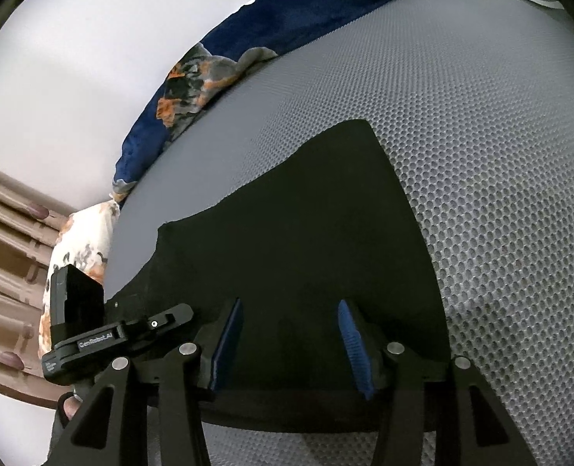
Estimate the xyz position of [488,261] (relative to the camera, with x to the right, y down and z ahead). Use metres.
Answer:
(0.110, 0.015, 0.096)

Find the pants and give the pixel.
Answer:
[309,249]

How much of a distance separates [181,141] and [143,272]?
301mm

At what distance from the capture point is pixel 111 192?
0.641 meters

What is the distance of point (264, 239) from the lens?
7.51 inches

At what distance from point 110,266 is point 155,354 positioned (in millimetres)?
499

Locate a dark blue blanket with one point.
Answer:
(283, 20)

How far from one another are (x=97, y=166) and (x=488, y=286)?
98.5cm

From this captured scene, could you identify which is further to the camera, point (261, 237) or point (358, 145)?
point (261, 237)

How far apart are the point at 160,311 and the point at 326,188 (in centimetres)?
22.9

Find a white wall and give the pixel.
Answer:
(58,74)

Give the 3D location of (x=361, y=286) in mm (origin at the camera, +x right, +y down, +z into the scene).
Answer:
(40, 29, 122)

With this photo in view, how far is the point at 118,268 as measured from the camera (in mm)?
472

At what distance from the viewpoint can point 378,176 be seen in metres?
0.150

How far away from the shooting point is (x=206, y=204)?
285mm

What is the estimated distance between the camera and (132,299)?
302mm

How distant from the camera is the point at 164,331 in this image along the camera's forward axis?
7.06 inches

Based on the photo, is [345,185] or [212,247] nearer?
[345,185]

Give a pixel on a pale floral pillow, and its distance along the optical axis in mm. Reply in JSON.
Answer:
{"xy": [84, 241], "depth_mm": 595}

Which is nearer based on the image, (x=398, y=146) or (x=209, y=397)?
(x=209, y=397)

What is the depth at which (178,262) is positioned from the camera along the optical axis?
0.250 metres

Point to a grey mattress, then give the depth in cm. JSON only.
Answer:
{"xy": [485, 164], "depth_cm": 11.0}
